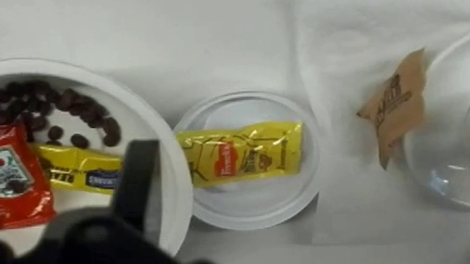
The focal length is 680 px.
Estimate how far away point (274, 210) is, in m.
0.395
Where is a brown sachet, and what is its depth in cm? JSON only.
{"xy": [392, 108], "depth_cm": 36.7}
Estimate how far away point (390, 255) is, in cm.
42.8
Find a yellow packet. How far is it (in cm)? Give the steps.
Location: (252, 153)
Opposite edges: (239, 129), (245, 180)
Span in the image = sqrt((245 - 239)^2 + (180 - 129)^2) = 51 px
Actual span ≈ 3.0 cm
Depth = focal length * actual span / span in the image = 680 * 3.0 / 51 = 40.0 cm
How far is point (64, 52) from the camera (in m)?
0.367
